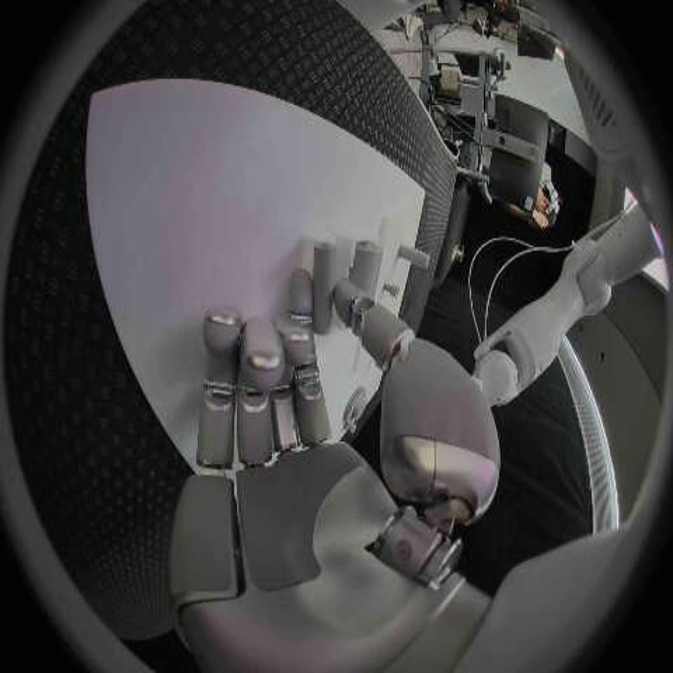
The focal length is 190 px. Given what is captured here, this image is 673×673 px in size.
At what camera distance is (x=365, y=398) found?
352mm

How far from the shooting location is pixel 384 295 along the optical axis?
26.6 cm

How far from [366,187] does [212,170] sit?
0.13 metres

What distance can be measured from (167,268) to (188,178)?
0.03 metres

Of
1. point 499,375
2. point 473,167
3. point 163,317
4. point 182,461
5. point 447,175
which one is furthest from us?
point 473,167

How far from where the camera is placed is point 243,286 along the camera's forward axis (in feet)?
0.33

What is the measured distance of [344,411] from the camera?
31.9 centimetres

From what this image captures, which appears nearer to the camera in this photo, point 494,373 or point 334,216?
point 334,216

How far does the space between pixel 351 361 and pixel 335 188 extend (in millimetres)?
180

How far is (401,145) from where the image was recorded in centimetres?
17.5

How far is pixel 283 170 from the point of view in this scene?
90mm

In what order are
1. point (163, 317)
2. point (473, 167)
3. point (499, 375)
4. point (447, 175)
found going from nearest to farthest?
point (163, 317), point (499, 375), point (447, 175), point (473, 167)

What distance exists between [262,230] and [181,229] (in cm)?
4.5

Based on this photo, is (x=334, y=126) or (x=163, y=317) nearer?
(x=163, y=317)

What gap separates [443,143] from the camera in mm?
283

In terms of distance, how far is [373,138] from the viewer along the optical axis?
137mm

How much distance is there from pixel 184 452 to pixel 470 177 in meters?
1.34

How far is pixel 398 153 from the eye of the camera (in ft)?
0.58

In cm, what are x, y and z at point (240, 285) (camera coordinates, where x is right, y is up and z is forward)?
(-5.1, 2.3, 9.8)

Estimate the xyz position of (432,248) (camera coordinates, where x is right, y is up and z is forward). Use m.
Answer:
(0.272, 0.187, 0.446)

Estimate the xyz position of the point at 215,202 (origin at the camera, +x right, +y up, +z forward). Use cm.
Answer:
(-5.5, 5.0, 7.0)

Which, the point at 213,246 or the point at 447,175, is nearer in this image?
the point at 213,246

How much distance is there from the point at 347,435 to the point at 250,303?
14.61 inches
